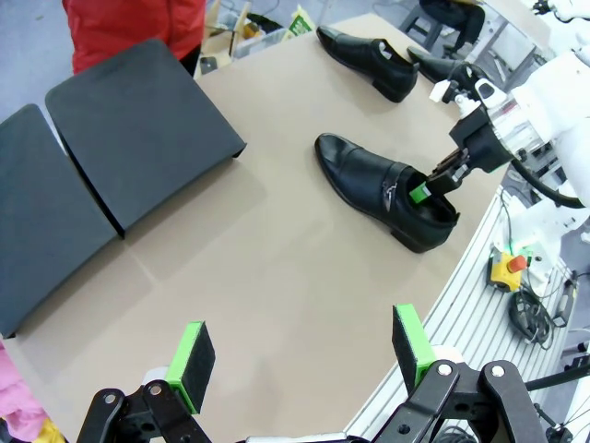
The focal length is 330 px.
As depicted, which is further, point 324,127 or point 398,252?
point 324,127

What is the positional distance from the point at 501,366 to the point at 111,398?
12.3 centimetres

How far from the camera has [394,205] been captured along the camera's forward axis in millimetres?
497

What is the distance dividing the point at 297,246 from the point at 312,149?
0.19 meters

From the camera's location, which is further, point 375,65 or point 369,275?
point 375,65

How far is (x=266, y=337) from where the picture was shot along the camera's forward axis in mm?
435

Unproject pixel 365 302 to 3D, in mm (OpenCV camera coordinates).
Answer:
(104, 114, 491)

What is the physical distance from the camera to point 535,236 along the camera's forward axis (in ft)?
2.38

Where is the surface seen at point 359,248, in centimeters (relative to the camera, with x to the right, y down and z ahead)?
(10.0, 3.5, 52.6)

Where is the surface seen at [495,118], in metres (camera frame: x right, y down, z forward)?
(0.271, -0.147, 0.384)

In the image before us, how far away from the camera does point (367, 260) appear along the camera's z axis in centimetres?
52.1

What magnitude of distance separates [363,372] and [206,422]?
0.755 ft

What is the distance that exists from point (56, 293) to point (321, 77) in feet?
2.11

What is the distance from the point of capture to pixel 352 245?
1.727 ft

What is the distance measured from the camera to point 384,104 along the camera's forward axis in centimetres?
69.3

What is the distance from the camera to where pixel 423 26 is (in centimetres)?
247.8

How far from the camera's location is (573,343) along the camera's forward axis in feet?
2.45

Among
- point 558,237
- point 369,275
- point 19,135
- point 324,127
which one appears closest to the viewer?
point 19,135

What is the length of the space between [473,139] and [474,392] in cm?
42.5

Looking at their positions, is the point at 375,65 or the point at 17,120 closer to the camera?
the point at 17,120

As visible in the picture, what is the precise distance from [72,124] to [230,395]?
0.42 metres

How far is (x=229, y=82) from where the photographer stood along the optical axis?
0.61m

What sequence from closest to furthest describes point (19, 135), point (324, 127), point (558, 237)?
point (19, 135), point (324, 127), point (558, 237)
